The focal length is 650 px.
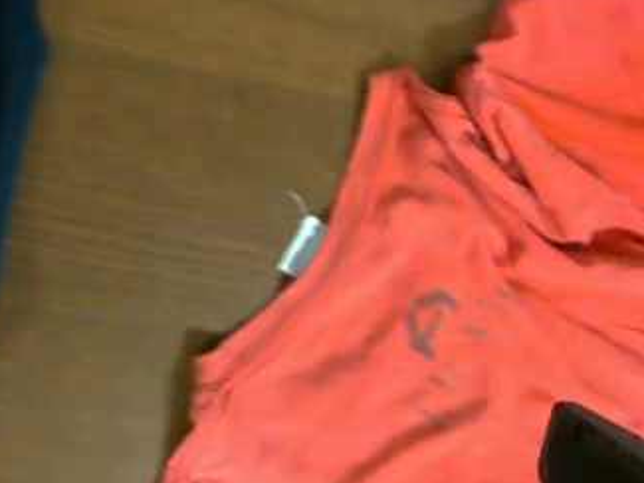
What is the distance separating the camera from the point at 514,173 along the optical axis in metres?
0.36

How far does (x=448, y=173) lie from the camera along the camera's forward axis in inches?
14.06

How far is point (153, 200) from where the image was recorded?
0.30 meters

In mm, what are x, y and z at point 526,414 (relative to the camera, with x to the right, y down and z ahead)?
(118, 102, 401)

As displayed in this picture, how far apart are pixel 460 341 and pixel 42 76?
0.855 feet

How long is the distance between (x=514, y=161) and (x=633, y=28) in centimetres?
11.5

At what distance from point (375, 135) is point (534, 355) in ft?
0.54

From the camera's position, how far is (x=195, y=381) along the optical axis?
12.64 inches

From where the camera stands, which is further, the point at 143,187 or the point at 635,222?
the point at 635,222

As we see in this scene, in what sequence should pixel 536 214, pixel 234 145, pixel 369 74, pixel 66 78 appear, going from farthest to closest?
1. pixel 536 214
2. pixel 369 74
3. pixel 234 145
4. pixel 66 78

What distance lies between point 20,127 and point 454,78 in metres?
0.23

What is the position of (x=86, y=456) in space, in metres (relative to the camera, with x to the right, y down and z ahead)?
(-0.115, 0.105, 0.304)

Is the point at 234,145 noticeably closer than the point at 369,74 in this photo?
Yes

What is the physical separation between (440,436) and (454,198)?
0.13 metres

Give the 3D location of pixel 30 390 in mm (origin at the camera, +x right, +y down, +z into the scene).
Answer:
(-138, 71, 291)

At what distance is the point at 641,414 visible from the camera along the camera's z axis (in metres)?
0.43

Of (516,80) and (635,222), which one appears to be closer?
(516,80)

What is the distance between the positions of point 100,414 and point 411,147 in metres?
0.21

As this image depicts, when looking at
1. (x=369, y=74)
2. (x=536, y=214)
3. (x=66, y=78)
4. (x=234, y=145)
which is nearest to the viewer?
(x=66, y=78)

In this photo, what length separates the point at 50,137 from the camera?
28.2 centimetres

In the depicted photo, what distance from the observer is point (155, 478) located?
1.046 feet

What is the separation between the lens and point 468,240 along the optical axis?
1.199ft

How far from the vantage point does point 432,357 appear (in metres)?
0.37
